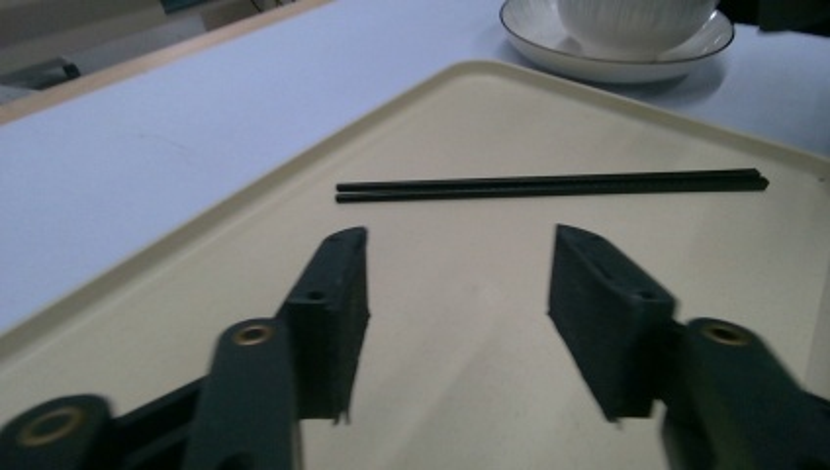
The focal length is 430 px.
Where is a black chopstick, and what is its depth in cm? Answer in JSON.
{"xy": [713, 181], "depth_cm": 23.3}
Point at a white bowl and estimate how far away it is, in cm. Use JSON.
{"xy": [621, 28], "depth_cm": 28.9}
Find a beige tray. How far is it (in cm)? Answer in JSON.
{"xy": [474, 400], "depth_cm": 15.8}
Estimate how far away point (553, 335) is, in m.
0.175
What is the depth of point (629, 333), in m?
0.071
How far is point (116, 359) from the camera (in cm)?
17.5
